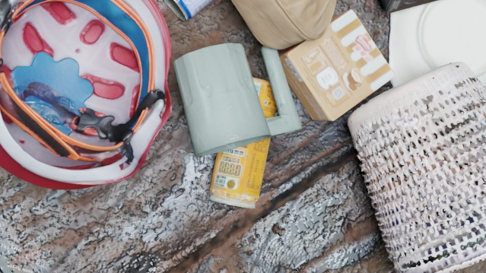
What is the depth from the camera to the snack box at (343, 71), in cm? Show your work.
Edges: (295, 95), (374, 42)
Real size across the view ≈ 11.1 cm
Size in the image = √((374 − 295)² + (95 − 42)²) = 95 px
Focal length ≈ 700 px
Depth = focal length × real size ÷ size in the image = 700 × 11.1 ÷ 95 = 81.8 cm
